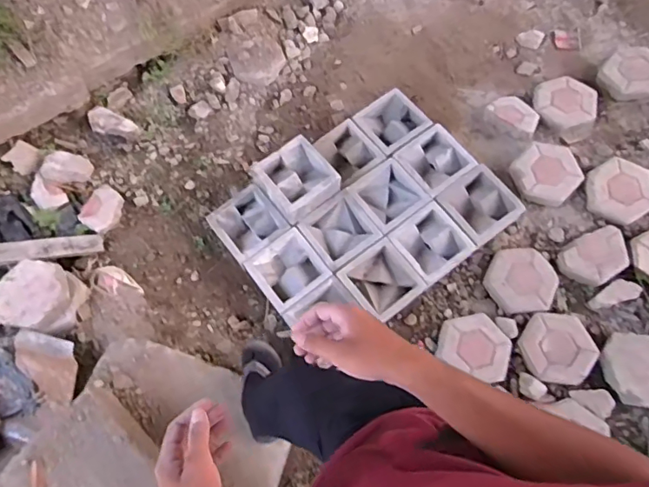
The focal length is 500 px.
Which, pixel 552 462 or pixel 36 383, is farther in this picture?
pixel 36 383

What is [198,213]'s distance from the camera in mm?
1676

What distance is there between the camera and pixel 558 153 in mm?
1674

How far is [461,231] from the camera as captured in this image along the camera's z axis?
5.263 feet

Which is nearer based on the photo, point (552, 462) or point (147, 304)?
point (552, 462)

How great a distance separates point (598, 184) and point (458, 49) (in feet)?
2.345

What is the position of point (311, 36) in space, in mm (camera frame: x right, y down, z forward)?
(-52, -807, 1896)

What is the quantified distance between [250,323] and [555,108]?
1.284 m

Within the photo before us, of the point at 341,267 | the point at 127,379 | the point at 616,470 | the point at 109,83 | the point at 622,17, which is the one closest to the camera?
the point at 616,470

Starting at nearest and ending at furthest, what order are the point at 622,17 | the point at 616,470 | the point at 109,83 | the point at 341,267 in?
the point at 616,470 → the point at 341,267 → the point at 109,83 → the point at 622,17

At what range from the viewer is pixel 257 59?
1824mm

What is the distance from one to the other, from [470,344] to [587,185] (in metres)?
0.670

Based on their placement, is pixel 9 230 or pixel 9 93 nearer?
pixel 9 93

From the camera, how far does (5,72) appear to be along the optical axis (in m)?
1.418

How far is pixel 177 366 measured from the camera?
143.1 centimetres

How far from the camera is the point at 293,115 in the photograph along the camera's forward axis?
182.9 centimetres

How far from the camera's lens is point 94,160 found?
1.693 meters

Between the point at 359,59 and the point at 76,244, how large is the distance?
4.042 ft

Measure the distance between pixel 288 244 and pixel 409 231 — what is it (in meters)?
0.392

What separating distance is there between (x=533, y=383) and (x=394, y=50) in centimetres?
127.5

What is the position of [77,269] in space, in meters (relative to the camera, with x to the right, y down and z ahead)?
(-0.805, 0.083, 1.577)

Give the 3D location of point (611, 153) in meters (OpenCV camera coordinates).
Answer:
(0.979, -0.310, 1.744)

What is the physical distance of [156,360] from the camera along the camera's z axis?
1.426m
